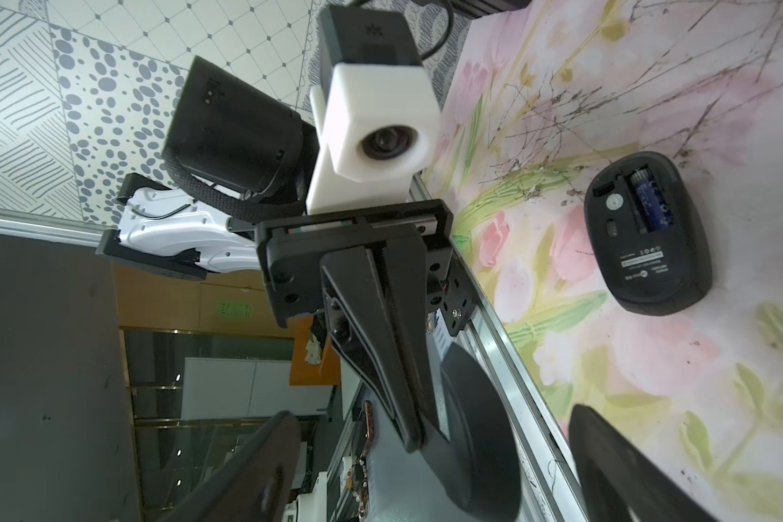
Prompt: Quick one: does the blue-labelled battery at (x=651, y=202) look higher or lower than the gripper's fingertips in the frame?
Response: higher

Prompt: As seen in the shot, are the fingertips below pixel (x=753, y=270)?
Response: yes

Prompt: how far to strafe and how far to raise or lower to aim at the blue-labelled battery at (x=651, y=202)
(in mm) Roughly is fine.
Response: 134 millimeters right and 25 millimeters up

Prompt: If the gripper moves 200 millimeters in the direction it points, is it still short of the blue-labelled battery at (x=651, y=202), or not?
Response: no

